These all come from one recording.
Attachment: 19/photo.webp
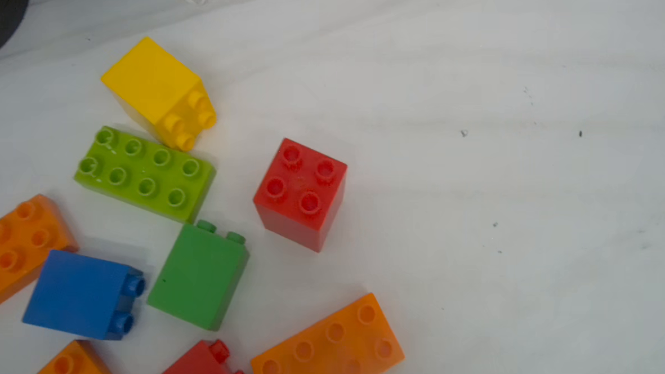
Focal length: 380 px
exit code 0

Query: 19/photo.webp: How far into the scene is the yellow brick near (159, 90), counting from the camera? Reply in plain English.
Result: 7.2 inches, roughly.
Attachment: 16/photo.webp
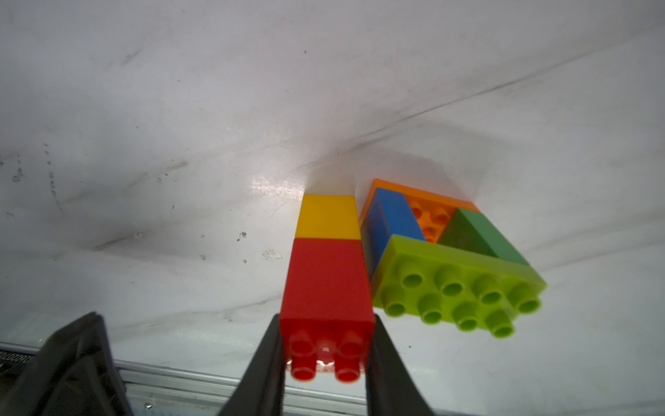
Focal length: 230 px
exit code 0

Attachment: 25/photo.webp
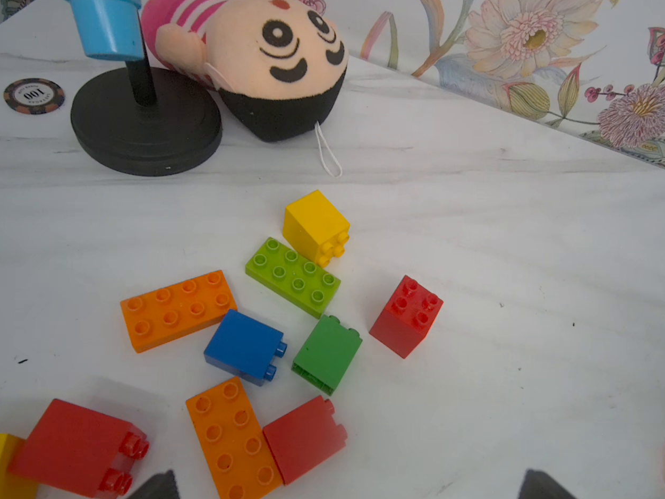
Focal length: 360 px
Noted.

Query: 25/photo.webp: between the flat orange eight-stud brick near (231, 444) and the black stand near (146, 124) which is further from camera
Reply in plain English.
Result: The black stand, by depth.
